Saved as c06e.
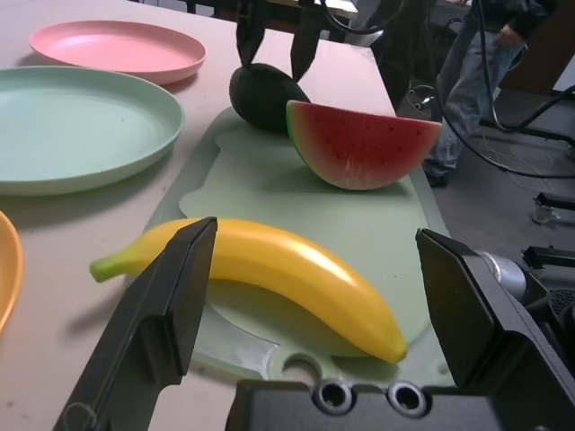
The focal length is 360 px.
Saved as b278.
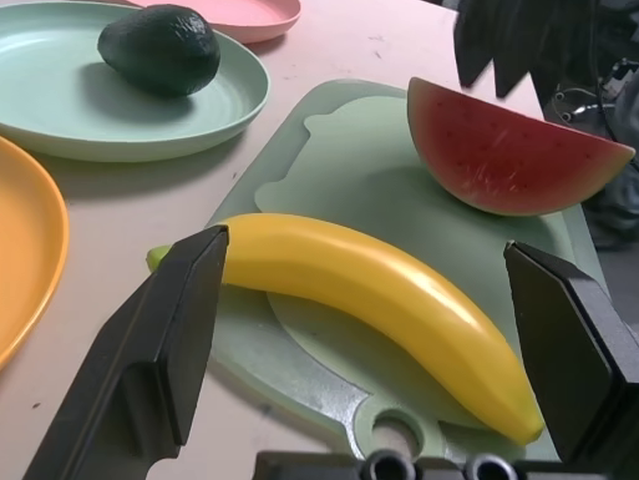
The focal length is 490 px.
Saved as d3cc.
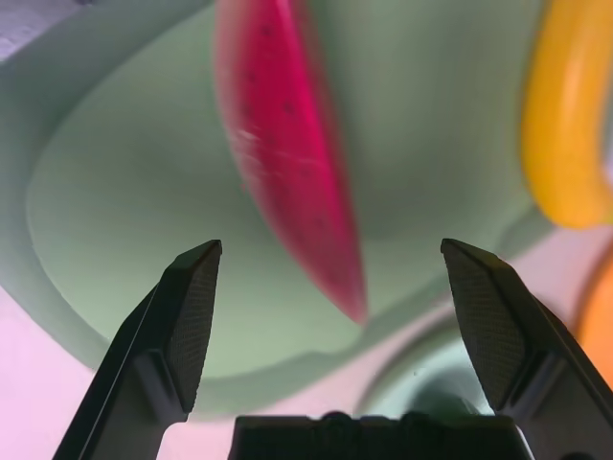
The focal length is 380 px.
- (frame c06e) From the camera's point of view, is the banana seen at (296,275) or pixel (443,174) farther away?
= pixel (443,174)
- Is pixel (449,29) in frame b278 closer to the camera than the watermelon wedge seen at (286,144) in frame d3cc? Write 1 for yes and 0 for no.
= 0
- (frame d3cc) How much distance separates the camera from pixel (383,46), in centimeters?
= 16.8
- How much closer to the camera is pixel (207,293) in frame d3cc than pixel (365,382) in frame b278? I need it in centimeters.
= 7.7
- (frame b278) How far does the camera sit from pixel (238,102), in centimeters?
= 32.8
